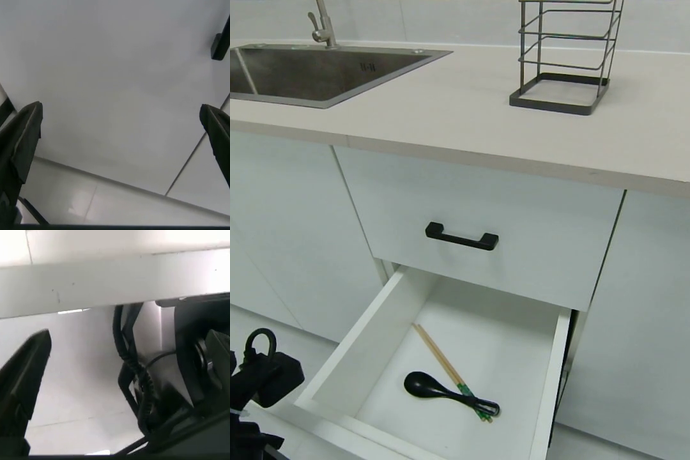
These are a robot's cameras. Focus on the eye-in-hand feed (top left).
> Estimate how far the point at (216, 39) lies from the point at (20, 25) in the physical scene. In meters, please. Number only.
0.26
> Depth to the white cupboard door @ (114, 83), please. In meters, please. Number only.
0.33
> From this vantage point, how far off is the point at (70, 194)? In meters, please. Number only.
0.65
